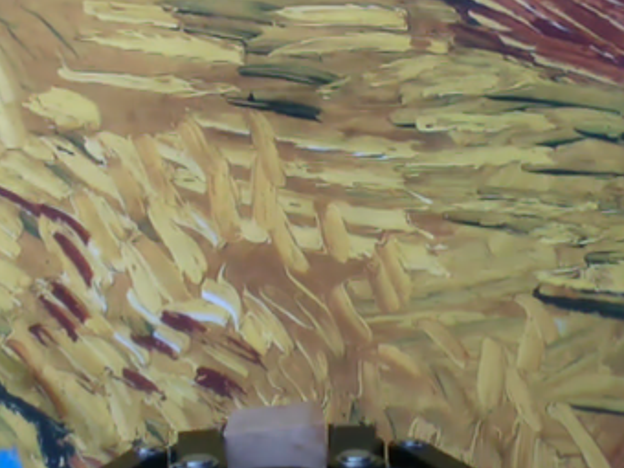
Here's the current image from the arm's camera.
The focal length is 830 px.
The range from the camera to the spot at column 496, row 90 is 45.0 cm.
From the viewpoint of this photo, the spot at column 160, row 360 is 44.7 cm away.
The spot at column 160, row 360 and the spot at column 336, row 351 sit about 9.5 cm from each other.
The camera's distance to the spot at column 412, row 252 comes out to 45.2 cm.
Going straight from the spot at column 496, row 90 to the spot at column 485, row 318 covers 12.4 cm.
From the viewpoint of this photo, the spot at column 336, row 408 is 45.3 cm away.
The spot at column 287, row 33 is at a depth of 44.2 cm.
